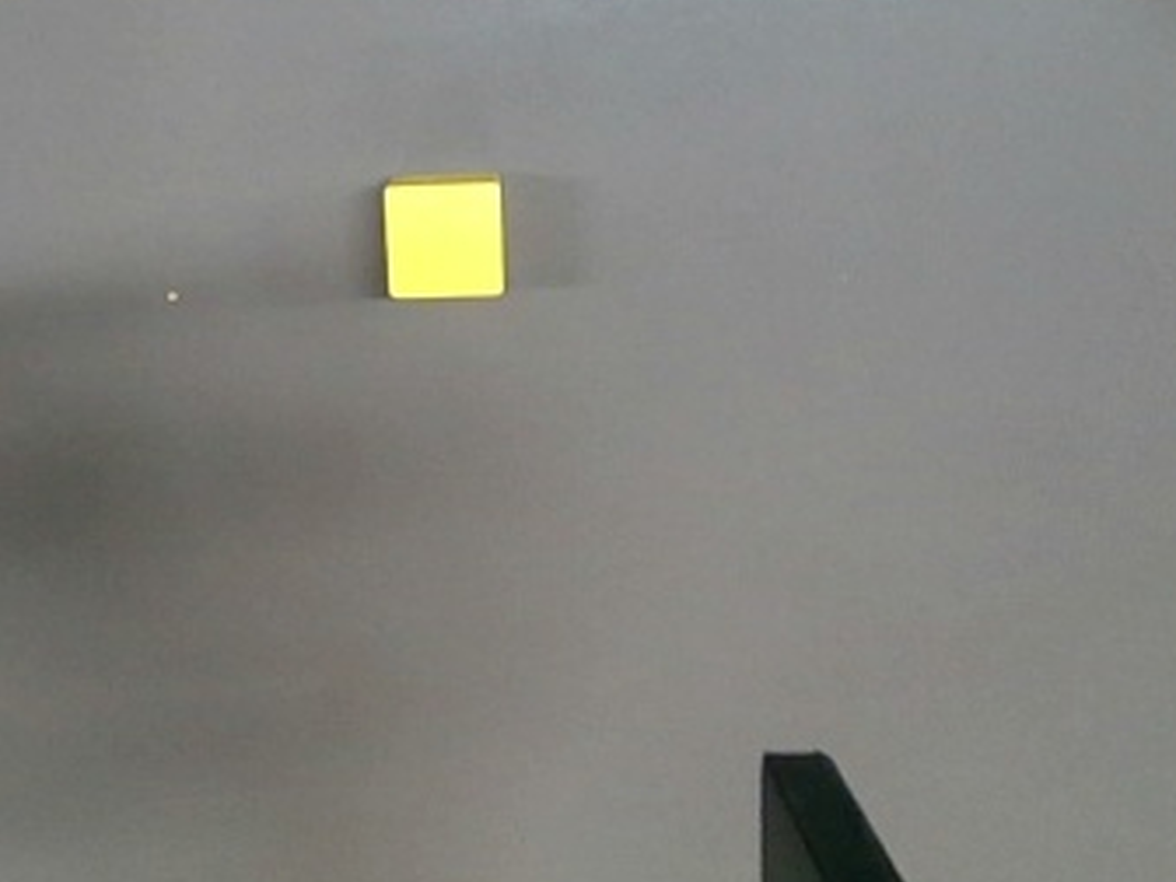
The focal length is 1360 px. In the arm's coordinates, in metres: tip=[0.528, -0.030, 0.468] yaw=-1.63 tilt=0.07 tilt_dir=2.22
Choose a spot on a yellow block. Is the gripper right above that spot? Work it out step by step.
Yellow block: pixel (439, 222)
Going straight down, the gripper lands at: (468, 272)
Gap right in the picture ≈ -0.012 m
Gap up in the picture ≈ 0.021 m
Picture right, in the arm's axes = (cos(yaw), sin(yaw)) = (cos(-1.63), sin(-1.63)) = (-0.059, -0.998)
Picture up, in the arm's axes = (-sin(yaw), cos(yaw)) = (0.998, -0.059)
Move = gap right × picture right + gap up × picture up = -0.012 × (-0.059, -0.998) + 0.021 × (0.998, -0.059) = (0.022, 0.011) m
New position = tip + move = (0.528, -0.030) + (0.022, 0.011) = (0.550, -0.019) m
Length of the move = √(0.022² + 0.011²) = 0.025 m
Lined up (within 0.02 m)? 0.025 ≥ 0.02, so no
